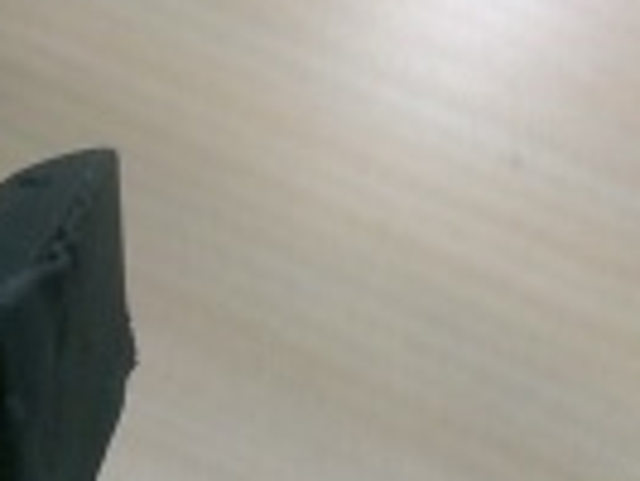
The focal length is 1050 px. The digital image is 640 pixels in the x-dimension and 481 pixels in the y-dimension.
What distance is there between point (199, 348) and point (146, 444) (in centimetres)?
2.5

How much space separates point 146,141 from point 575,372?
11.8 centimetres

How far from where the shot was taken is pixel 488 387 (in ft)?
0.784

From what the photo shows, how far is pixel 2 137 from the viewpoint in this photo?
0.849 feet

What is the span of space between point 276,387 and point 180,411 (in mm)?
21

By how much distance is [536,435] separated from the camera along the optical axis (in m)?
0.234

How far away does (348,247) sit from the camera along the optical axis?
25.5 cm

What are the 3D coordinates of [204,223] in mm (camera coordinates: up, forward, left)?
(4, 253, 28)

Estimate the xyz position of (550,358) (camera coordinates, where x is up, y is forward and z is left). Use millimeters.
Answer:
(-27, 246, -53)

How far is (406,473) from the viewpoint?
0.736 feet

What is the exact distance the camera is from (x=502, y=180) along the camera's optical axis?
10.87 inches

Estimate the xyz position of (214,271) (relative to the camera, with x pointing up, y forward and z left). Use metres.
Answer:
(-0.007, 0.246, 0.025)

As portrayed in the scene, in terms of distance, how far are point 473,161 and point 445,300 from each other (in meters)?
0.046

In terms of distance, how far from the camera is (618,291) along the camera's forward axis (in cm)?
26.0

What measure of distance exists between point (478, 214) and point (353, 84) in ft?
0.170

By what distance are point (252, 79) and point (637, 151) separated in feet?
0.356

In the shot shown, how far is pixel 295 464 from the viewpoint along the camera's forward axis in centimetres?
22.2

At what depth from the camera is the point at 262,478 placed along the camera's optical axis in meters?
0.219
